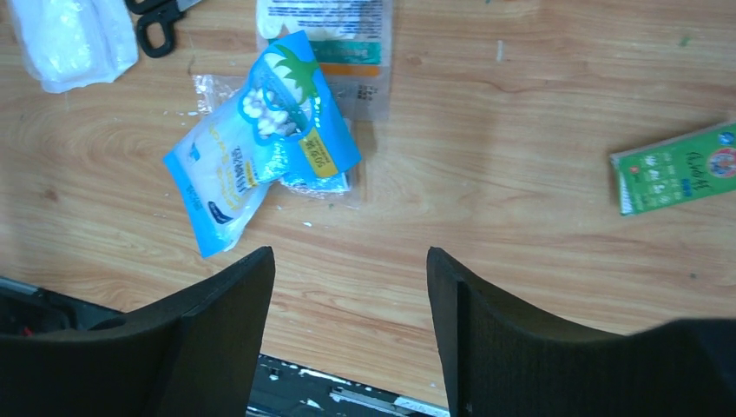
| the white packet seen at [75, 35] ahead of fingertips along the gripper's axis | 0.202 m |
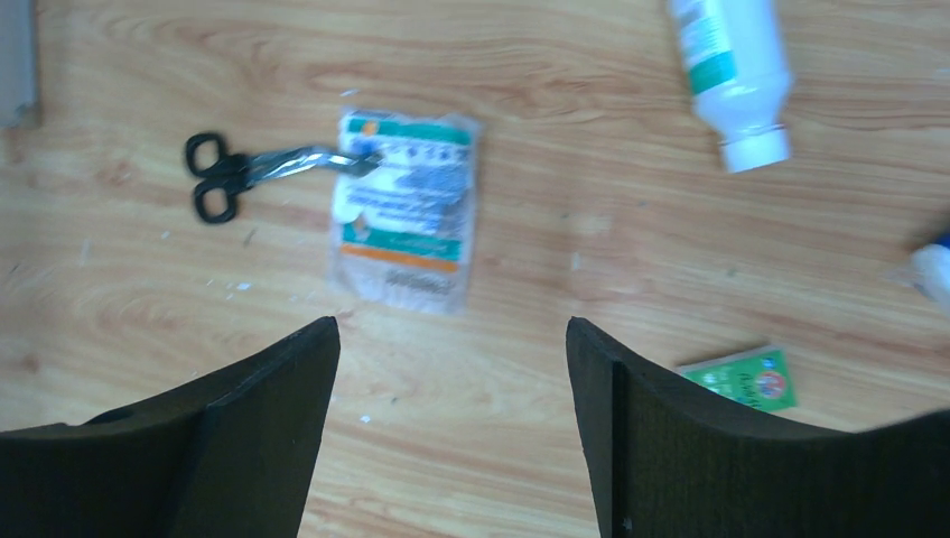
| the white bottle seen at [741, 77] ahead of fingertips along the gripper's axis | 0.142 m |
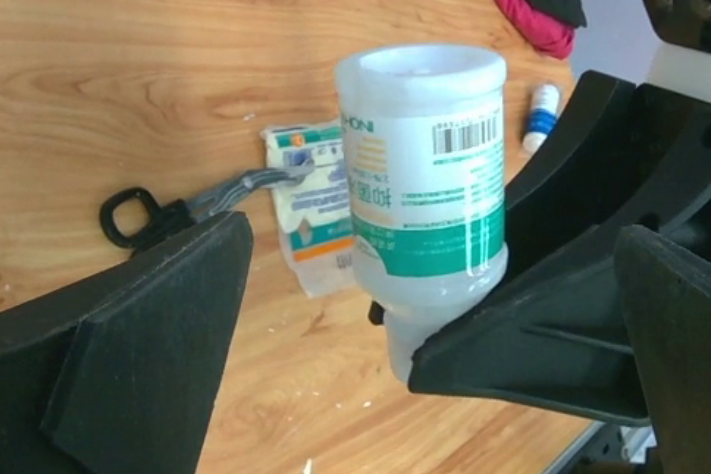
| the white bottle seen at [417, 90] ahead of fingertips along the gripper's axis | 0.027 m |
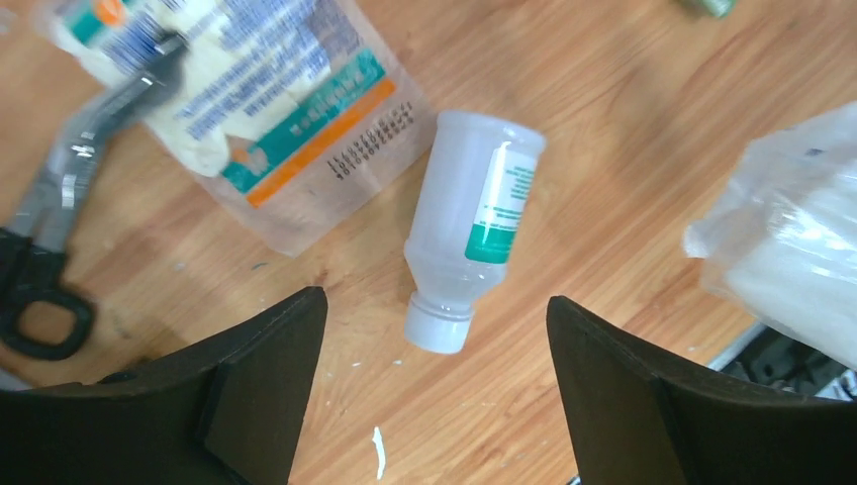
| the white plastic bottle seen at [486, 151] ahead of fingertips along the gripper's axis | 0.051 m |
